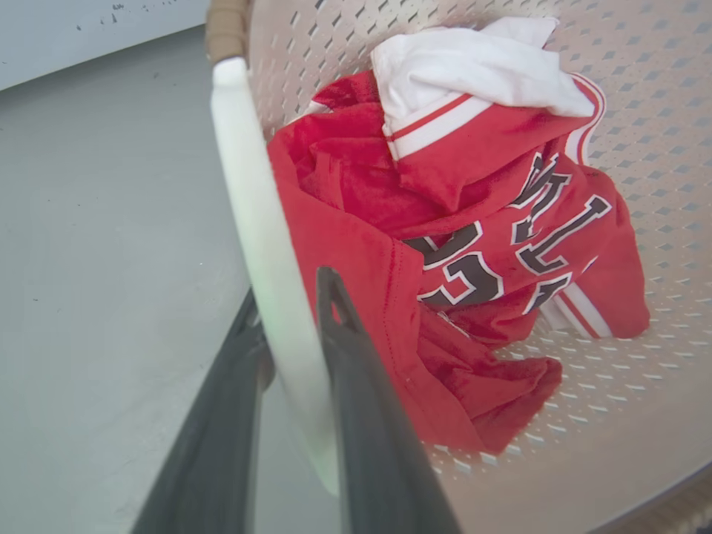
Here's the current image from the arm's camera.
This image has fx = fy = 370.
Can you tell how much farther the camera is from the point at (687, 232) than from the point at (469, 205)? [centimetres] Return JSON.

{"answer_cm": 4.2}

Give the 3D distance separating the point at (687, 232) and the point at (469, 205). [centimetres] Return JSON.

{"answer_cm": 17.2}

How far away does the point at (573, 233) sit from the point where this was shot? [centimetres] Return JSON.

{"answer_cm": 25.7}

How far away does the point at (55, 87) sit from the point where this was shot? [centimetres] Return JSON.

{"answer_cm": 24.1}

Estimate the true distance between the point at (455, 145) and the point at (573, 233). [centimetres] Return JSON.

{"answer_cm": 10.2}

Checking: how far is the point at (455, 145) from my camera right now? [centimetres] Return JSON.

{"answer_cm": 22.8}

If you measured straight from the point at (55, 87) to the point at (586, 258) with a ruler, what would you get? [centimetres] Return JSON.

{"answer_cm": 40.0}

